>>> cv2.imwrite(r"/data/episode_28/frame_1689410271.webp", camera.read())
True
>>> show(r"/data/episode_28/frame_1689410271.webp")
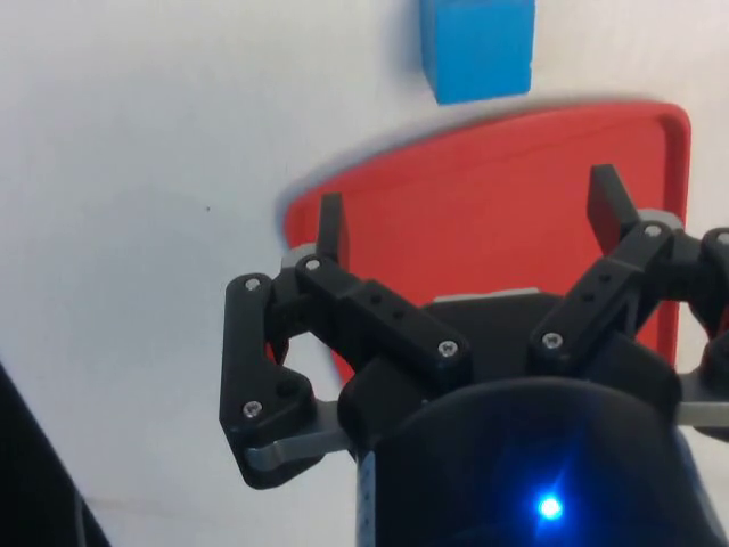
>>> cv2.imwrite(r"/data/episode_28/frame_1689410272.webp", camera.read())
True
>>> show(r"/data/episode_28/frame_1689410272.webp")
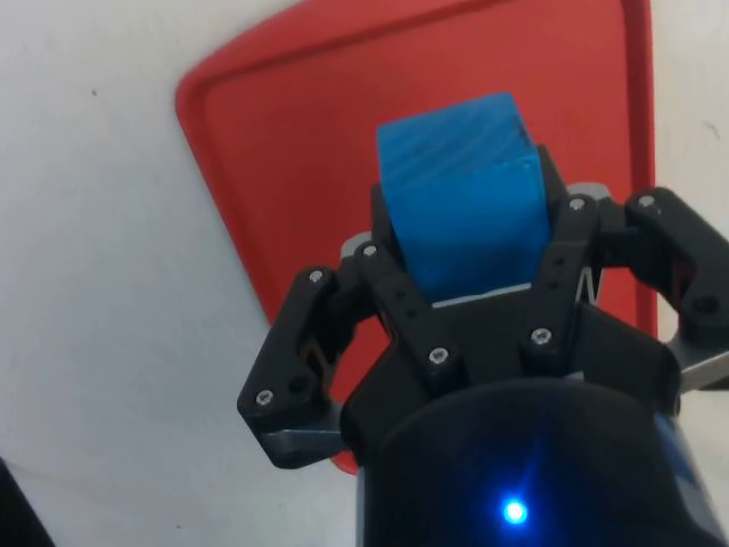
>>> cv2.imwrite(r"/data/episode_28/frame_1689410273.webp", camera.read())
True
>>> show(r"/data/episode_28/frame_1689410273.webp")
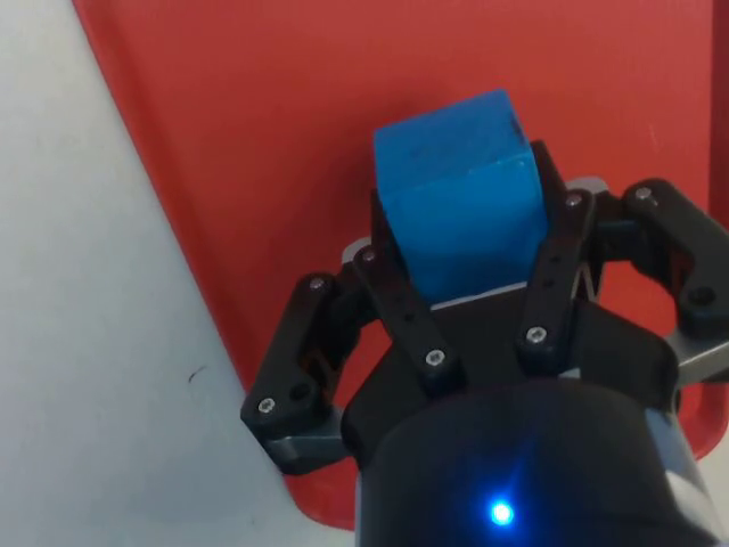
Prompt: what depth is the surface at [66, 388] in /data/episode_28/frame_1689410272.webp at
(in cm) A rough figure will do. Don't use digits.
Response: fifty-three centimetres

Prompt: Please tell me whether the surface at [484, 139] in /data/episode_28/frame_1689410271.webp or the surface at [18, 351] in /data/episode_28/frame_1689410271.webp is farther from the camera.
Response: the surface at [18, 351] in /data/episode_28/frame_1689410271.webp

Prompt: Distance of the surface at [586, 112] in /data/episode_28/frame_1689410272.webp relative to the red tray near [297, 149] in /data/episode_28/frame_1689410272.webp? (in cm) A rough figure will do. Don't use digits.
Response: seventeen centimetres

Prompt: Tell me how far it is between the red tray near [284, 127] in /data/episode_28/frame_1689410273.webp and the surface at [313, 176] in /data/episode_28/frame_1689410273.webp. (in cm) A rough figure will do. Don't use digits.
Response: three centimetres

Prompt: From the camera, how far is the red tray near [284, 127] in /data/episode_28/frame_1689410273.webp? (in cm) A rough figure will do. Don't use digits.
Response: thirty-one centimetres

